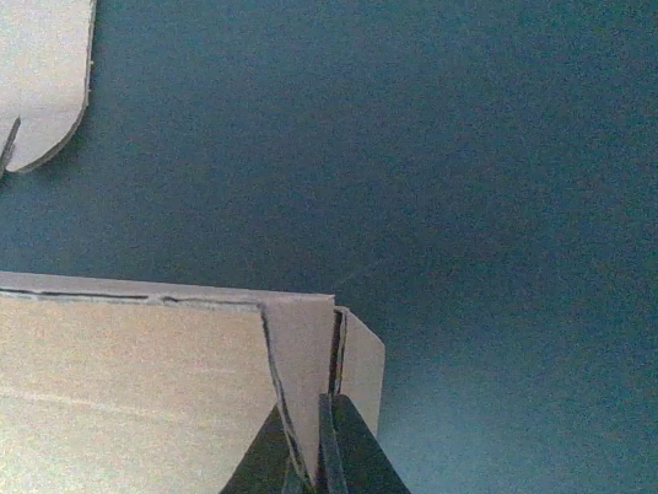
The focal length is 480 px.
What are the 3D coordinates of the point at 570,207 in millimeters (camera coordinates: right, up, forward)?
(141, 23, 289)

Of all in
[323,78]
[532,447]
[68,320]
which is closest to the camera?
[68,320]

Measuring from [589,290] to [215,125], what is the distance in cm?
26.0

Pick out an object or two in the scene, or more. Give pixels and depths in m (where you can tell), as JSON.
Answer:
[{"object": "doubled end wall", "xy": [307, 361]}, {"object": "box", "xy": [86, 399], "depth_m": 0.180}]

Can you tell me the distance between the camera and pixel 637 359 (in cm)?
26.5

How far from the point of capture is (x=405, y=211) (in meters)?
0.30

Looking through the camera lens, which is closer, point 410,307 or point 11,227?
point 410,307

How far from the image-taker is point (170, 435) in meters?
0.17

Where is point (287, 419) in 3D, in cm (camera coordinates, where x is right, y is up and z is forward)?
(-0.7, -3.0, 8.2)

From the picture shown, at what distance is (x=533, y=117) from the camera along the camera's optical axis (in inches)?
11.98

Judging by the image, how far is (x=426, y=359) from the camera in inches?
11.10

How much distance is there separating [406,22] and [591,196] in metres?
0.17

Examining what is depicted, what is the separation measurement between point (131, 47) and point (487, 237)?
0.30m

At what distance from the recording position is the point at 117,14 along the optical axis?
1.233ft

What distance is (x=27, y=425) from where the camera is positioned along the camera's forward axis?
18.9cm

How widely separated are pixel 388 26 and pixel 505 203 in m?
0.15

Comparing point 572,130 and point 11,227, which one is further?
point 11,227

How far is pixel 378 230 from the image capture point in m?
0.30
